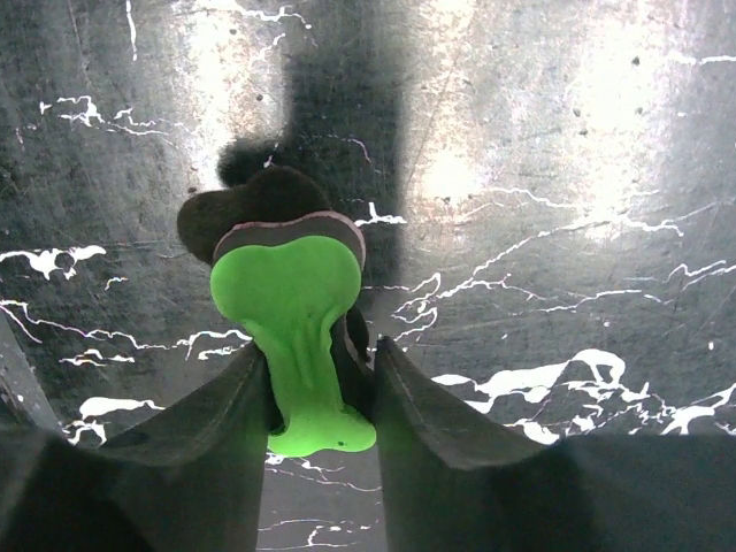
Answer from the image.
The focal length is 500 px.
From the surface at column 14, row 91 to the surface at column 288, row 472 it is 166 millimetres.
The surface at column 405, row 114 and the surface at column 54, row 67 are 94 millimetres apart.
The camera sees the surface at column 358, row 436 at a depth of 133 millimetres.
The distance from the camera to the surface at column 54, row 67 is 125 millimetres.
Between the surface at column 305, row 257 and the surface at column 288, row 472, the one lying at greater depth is the surface at column 288, row 472.
